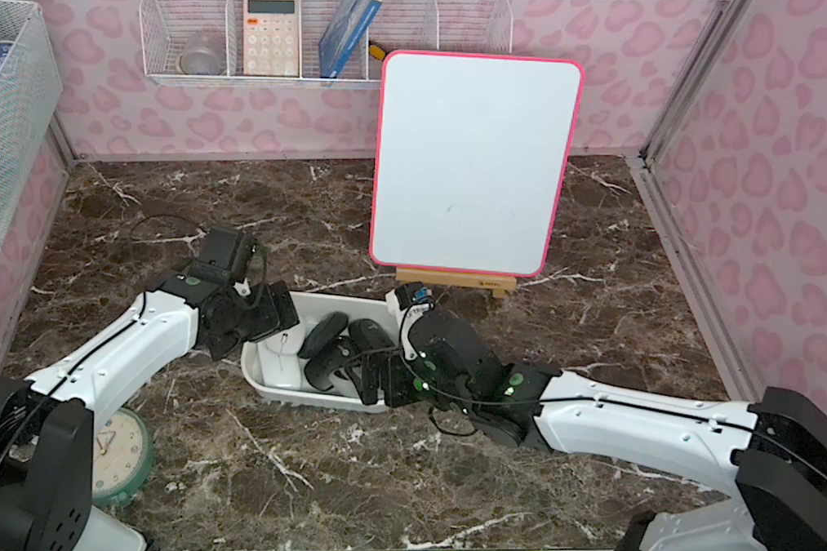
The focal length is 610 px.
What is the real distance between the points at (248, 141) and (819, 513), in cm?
103.5
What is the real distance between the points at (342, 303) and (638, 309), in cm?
49.1
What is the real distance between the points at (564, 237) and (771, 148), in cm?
33.9
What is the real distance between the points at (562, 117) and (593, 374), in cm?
39.5
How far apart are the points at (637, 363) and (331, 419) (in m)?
0.48
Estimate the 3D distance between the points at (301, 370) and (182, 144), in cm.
56.7
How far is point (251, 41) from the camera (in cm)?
97.2
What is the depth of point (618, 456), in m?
0.55
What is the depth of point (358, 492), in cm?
83.0
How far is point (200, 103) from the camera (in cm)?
117.3
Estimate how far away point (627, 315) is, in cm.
100.0
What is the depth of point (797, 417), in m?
0.45
